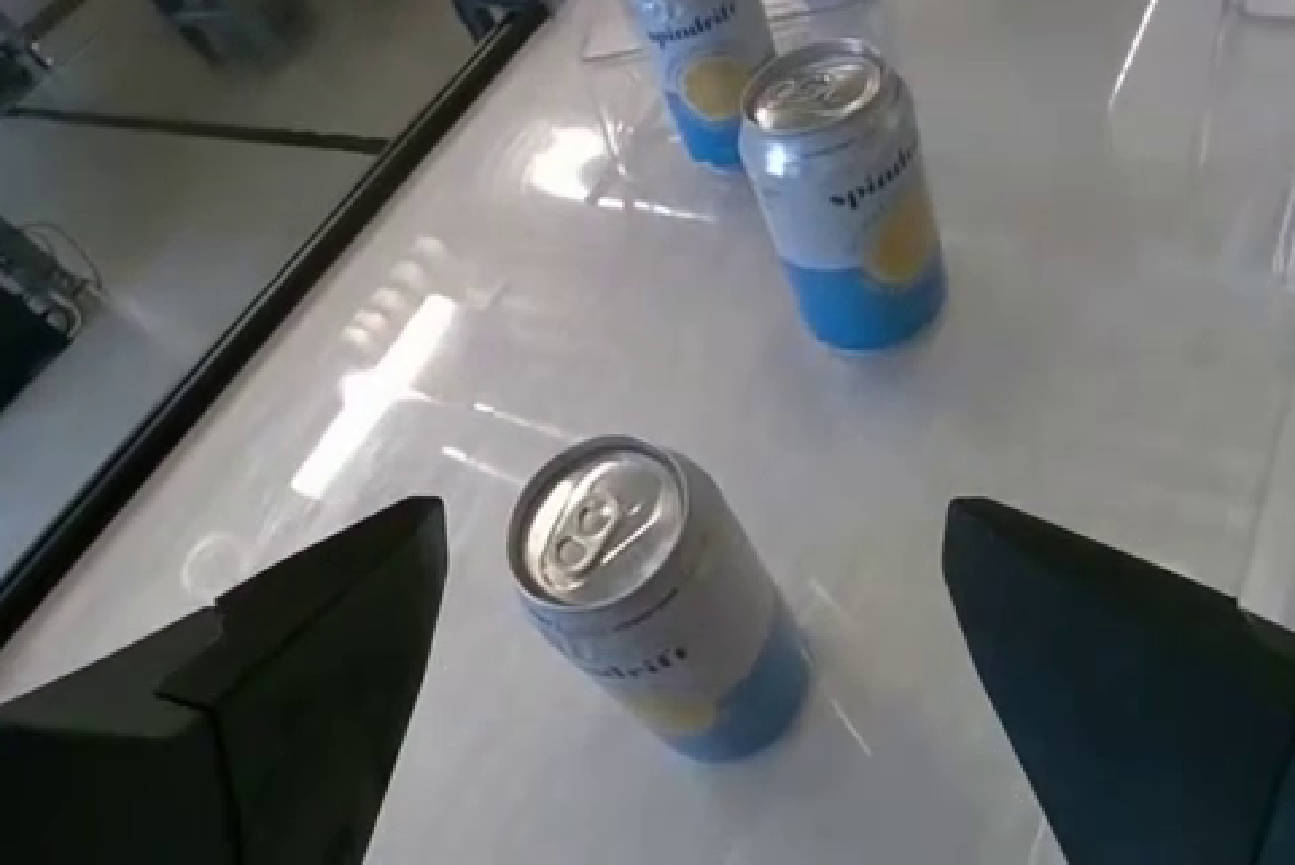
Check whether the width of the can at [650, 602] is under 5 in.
yes

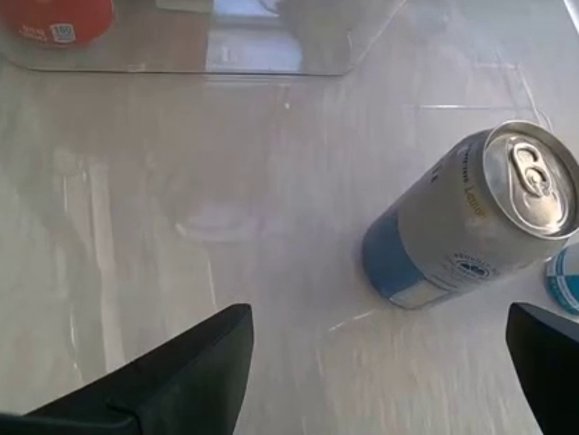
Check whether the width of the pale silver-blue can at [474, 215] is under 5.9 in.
yes

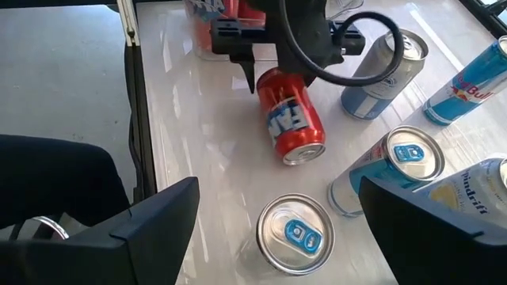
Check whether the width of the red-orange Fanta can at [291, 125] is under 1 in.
no

